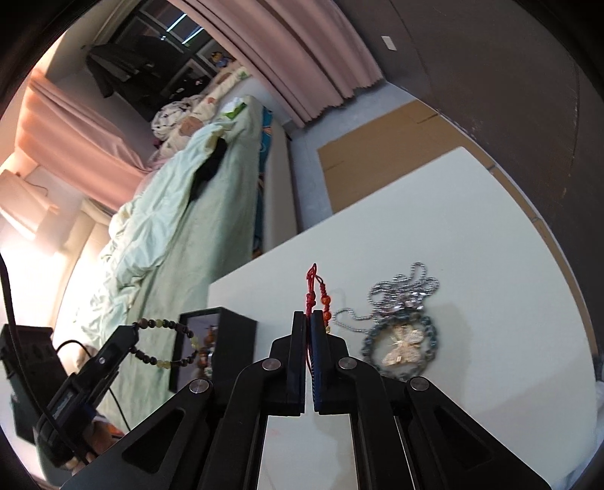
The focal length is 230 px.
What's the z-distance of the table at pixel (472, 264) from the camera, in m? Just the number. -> 0.163
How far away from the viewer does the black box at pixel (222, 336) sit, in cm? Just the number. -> 23.2
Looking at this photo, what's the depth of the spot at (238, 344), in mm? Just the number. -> 248
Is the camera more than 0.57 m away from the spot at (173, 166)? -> Yep.
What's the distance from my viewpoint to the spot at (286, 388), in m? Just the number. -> 0.069
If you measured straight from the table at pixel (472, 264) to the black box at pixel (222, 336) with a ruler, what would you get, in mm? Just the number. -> 256
